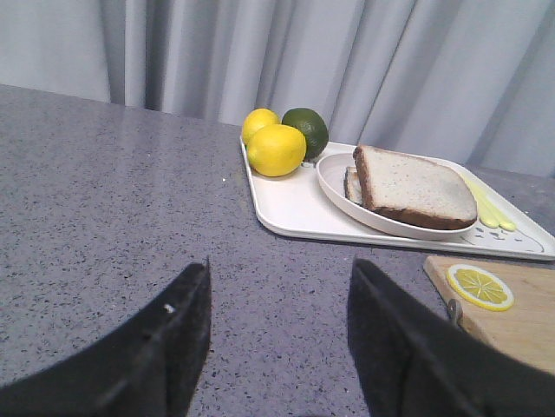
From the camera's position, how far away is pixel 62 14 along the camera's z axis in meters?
0.580

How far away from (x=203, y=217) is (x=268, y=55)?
33.8cm

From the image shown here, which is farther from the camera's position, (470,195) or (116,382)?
(470,195)

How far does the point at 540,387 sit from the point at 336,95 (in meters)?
0.653

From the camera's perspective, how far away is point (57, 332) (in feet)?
0.886

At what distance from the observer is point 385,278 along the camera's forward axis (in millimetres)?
103

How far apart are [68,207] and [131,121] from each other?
237mm

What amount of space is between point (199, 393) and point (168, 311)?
191 millimetres

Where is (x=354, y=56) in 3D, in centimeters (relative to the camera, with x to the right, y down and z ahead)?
(12.1, -21.0, 67.7)

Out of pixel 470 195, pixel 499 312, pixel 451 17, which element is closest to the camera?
pixel 499 312

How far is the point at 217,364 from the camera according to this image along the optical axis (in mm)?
272

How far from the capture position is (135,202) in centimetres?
42.0

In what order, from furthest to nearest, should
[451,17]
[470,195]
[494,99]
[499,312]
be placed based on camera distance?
[494,99], [451,17], [470,195], [499,312]

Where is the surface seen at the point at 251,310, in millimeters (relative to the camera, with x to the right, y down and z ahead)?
(-20, 91, 320)

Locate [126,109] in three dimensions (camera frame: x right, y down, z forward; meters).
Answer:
(-0.225, -0.119, 0.634)

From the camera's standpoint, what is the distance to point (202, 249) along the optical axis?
0.374 metres

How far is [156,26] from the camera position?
2.060 feet

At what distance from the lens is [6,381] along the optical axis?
9.17 inches

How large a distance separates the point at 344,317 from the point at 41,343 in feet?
0.690

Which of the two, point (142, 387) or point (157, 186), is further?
point (157, 186)

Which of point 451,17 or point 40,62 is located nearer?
point 40,62

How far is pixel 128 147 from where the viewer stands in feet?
1.724

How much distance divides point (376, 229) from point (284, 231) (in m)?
0.119
